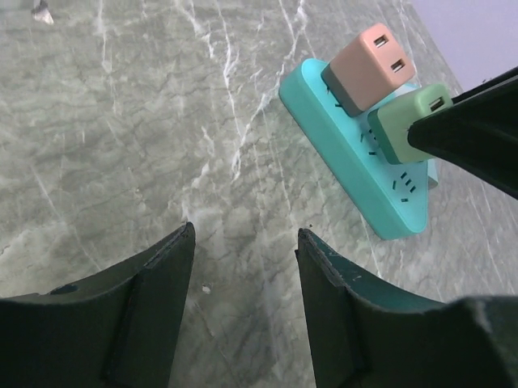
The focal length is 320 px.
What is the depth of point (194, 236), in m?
0.15
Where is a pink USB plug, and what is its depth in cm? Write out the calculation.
Pixel: (373, 65)
Edge pixels: (348, 44), (385, 96)
Size in the image = √((385 - 348)² + (96 - 44)²) = 64 px
Real size ≈ 3.9 cm
Distance = focal length · real size / size in the image = 320 · 3.9 / 64 = 19.5 cm
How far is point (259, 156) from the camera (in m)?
0.21
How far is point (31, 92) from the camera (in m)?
0.14
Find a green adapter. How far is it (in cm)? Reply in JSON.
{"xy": [391, 120], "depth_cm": 19.7}
